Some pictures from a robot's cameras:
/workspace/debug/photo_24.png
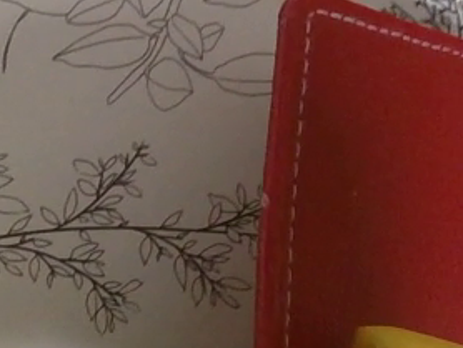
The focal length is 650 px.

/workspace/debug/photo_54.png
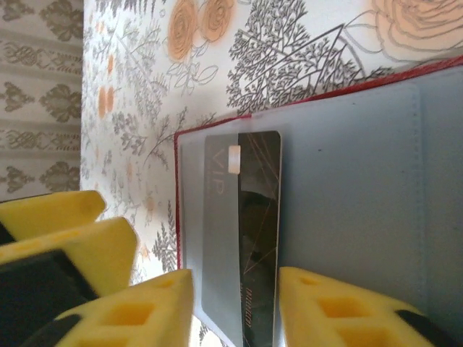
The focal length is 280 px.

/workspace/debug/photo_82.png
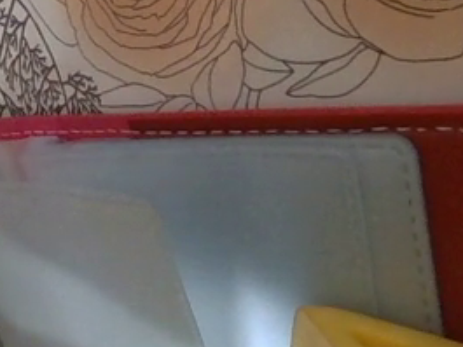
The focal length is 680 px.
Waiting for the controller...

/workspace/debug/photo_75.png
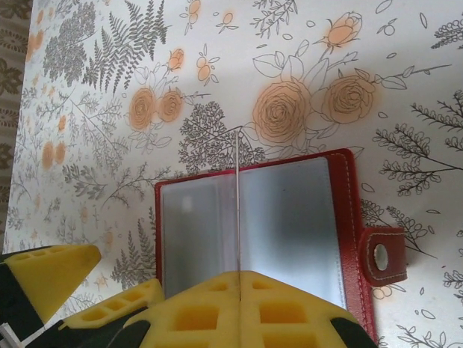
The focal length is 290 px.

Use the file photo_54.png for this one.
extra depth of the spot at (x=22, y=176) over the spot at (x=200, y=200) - 34.9 cm
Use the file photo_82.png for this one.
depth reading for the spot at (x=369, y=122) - 9.0 cm
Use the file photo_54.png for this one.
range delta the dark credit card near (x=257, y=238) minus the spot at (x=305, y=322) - 4.2 cm
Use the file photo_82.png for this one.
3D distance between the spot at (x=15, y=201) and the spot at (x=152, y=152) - 3.1 cm
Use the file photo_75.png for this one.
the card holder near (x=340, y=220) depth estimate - 15.1 cm
